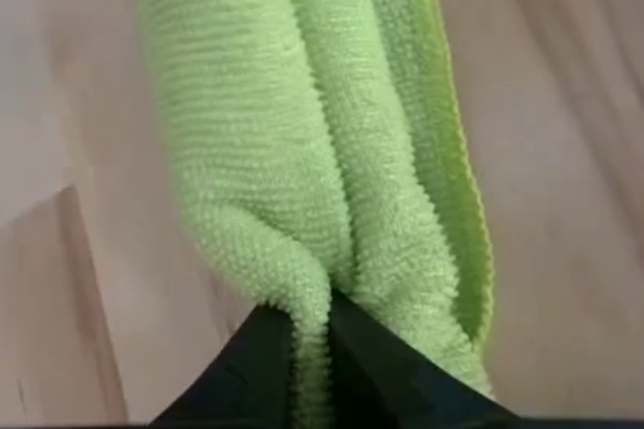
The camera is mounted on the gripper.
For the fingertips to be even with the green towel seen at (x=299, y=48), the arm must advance 2 cm.
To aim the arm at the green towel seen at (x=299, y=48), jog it 0 cm left and 5 cm up.
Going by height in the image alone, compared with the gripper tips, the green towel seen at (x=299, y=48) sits higher.
